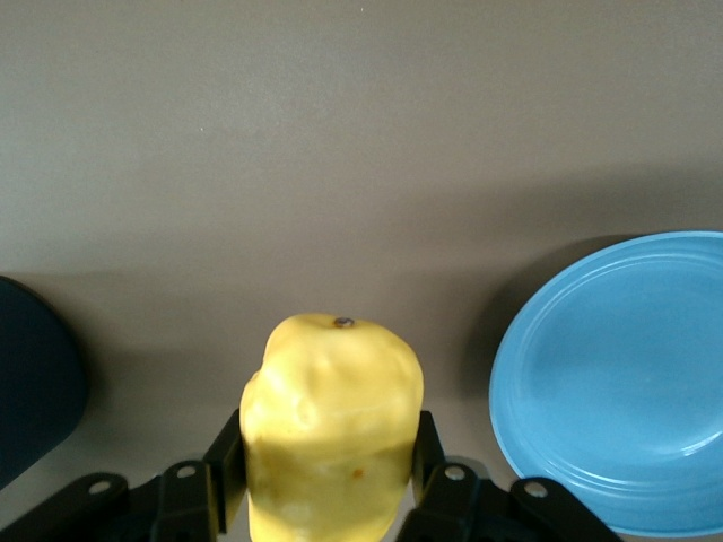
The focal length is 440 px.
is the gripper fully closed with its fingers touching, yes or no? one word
No
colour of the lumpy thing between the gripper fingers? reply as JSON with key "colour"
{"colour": "yellow"}
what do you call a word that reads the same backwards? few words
A palindrome
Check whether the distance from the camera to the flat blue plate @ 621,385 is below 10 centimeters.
No
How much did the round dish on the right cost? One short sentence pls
I can't tell its price from a photo.
